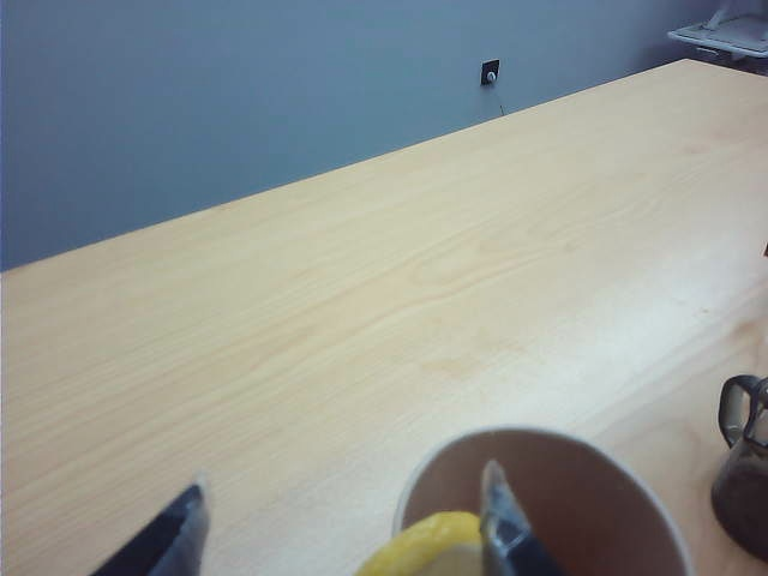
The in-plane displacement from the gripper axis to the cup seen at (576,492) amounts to 0.07 m right and 0.06 m down.
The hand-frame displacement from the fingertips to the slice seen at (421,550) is 0.01 m right, 0.02 m down and 0.01 m forward.
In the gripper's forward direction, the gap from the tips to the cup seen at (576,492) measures 0.05 m.
